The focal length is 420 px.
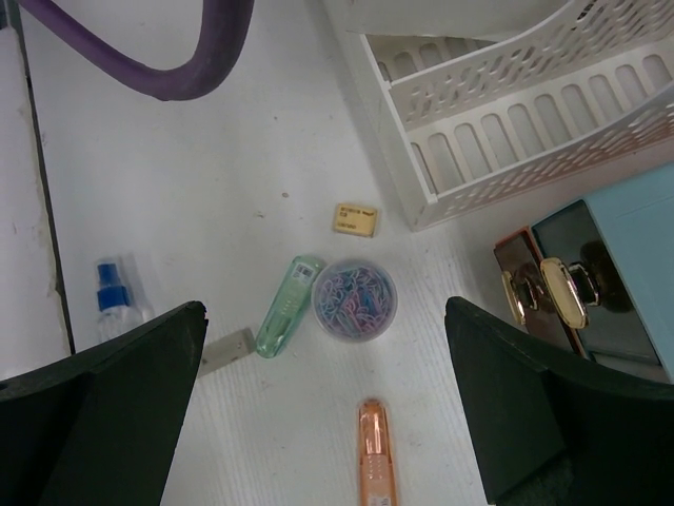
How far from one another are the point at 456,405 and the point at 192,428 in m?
0.21

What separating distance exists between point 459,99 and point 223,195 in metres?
0.21

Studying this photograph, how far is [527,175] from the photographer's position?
0.919 ft

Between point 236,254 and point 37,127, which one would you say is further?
point 37,127

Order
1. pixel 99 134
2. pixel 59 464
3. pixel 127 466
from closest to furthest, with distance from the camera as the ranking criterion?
pixel 59 464 → pixel 127 466 → pixel 99 134

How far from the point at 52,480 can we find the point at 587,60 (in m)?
0.42

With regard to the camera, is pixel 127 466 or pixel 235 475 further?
pixel 235 475

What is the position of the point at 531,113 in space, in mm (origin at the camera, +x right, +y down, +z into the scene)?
(160, -118, 343)

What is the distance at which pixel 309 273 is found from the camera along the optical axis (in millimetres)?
329

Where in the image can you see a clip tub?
(355, 300)

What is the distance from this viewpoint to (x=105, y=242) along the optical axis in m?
0.36

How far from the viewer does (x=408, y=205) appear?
0.32 meters

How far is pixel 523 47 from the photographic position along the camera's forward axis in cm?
29.0

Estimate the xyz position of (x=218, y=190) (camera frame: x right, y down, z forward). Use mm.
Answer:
(-104, -56, 358)

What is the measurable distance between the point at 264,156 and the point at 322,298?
14.3 cm

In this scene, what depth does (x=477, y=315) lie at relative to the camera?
123 millimetres

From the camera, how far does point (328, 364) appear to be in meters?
0.33

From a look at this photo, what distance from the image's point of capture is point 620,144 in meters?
0.29
